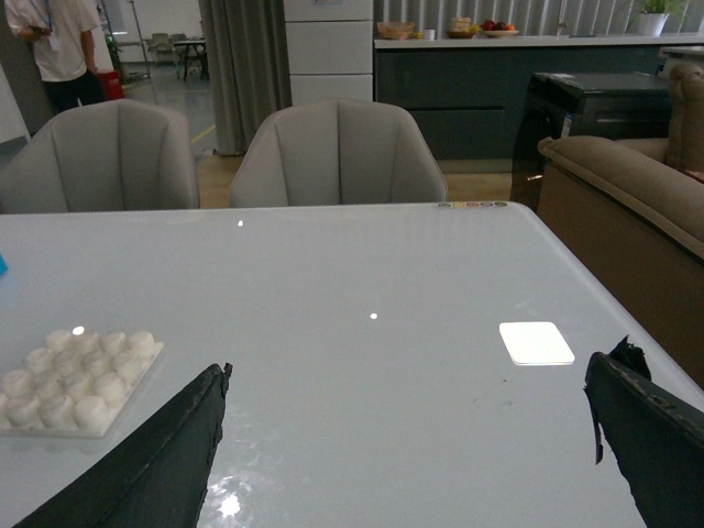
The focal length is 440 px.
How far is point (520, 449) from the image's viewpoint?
389mm

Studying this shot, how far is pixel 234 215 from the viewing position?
33.08 inches

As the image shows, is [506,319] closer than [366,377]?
No

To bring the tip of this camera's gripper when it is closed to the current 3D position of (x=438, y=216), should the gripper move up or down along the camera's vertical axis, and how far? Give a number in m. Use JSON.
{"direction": "up", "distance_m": 0.123}

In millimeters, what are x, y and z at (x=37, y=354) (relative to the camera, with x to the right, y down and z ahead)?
(-331, 90, 455)

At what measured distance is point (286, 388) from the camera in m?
0.45

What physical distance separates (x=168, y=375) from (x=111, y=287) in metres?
0.24

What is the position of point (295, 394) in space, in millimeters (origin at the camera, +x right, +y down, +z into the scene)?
(-59, 128, 447)

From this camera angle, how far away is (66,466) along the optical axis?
372mm

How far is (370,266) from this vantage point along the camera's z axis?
2.218ft

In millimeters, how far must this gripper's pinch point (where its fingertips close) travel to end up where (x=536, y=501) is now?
326

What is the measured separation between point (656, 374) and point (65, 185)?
4.029 feet

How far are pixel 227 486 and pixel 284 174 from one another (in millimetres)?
768

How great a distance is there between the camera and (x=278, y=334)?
0.53 m

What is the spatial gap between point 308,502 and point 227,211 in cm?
62.2

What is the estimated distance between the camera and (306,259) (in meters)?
0.70

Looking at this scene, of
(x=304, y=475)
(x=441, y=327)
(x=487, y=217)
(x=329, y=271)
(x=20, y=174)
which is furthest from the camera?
(x=20, y=174)

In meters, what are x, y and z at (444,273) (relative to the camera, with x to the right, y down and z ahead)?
(0.138, 0.006, 0.657)

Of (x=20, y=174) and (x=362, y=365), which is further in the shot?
(x=20, y=174)

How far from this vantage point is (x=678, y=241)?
99.0 centimetres

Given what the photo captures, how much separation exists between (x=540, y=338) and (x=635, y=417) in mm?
474

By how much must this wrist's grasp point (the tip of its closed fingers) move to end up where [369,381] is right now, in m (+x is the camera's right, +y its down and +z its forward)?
(0.009, 0.096, 0.363)

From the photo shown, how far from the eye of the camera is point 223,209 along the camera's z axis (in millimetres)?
862

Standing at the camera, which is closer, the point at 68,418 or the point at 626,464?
the point at 626,464

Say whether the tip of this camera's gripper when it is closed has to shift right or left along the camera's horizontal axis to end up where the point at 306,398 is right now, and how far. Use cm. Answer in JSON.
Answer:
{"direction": "left", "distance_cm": 5.5}

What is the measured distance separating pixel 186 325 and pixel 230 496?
25.3cm

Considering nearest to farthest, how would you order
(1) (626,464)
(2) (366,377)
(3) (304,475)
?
(1) (626,464) → (3) (304,475) → (2) (366,377)
